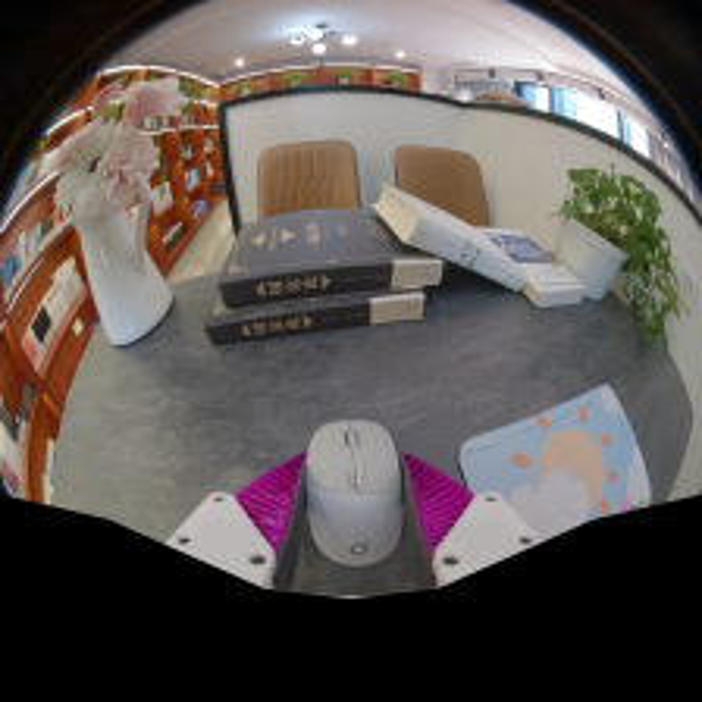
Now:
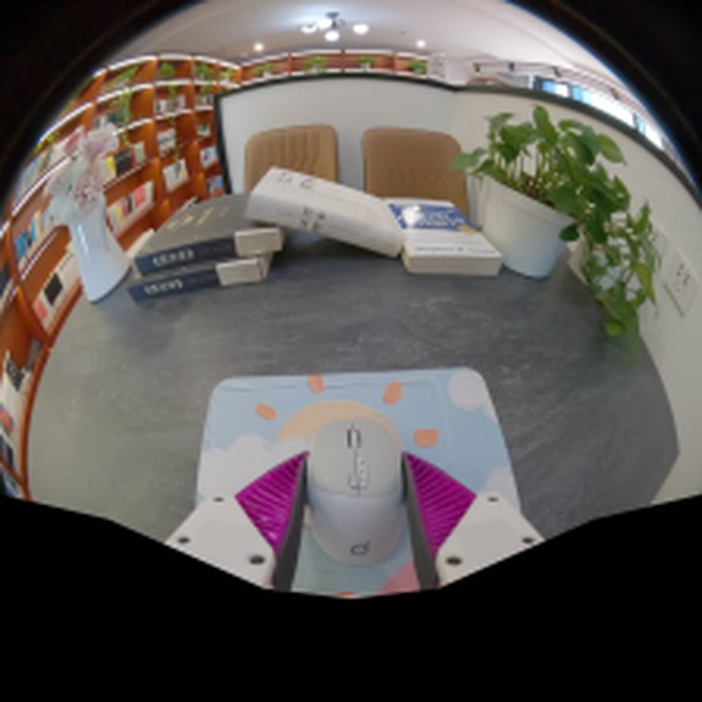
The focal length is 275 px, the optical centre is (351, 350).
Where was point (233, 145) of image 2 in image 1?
[240, 162]
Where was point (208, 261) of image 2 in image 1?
[352, 293]
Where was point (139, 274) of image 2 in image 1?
[223, 306]
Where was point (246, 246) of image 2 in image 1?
[404, 277]
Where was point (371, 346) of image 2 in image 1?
[554, 379]
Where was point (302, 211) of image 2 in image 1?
[464, 244]
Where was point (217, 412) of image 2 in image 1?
[478, 480]
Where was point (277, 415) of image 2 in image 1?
[530, 460]
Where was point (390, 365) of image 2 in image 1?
[571, 393]
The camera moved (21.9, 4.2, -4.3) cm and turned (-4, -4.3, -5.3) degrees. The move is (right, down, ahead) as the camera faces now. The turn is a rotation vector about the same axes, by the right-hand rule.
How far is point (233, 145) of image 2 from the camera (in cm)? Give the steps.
Match in image 1: (240, 162)
Lens distortion: too large to triangulate
Depth ≈ 92.7 cm
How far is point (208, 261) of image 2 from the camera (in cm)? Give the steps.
Match in image 1: (352, 293)
Lens distortion: too large to triangulate
Depth ≈ 31.6 cm
